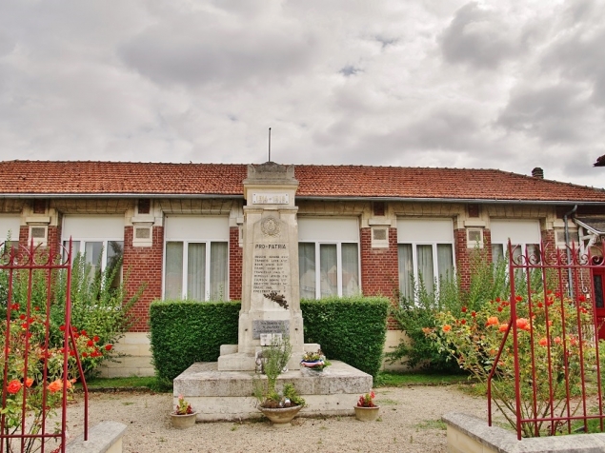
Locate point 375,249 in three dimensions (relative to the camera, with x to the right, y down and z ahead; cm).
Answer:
(174, 56, 1239)

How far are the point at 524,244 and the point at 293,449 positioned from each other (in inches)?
358

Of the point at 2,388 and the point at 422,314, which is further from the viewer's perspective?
the point at 422,314

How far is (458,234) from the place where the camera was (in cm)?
1271

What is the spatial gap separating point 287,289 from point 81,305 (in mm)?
4622

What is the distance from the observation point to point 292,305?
28.7ft

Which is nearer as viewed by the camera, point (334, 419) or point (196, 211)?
point (334, 419)

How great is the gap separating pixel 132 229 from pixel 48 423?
5754mm

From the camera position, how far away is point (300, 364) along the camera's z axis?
8.27m

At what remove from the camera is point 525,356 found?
5.15 m

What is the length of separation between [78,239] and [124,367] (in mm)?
3173

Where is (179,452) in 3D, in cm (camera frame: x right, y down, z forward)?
(-140, 258, 592)

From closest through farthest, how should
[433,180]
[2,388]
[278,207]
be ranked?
[2,388], [278,207], [433,180]

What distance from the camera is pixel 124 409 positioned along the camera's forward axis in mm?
8231

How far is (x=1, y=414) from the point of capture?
3.83m

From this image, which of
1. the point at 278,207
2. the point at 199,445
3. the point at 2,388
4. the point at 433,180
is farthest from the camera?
the point at 433,180

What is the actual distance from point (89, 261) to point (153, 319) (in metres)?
3.33

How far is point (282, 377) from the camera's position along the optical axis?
24.7ft

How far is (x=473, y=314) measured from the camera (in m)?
8.87

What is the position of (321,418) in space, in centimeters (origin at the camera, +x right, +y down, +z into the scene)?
(27, 273, 739)

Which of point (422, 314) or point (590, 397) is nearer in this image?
point (590, 397)

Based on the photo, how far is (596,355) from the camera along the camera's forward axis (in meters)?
4.39

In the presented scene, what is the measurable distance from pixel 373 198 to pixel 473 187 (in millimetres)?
3030
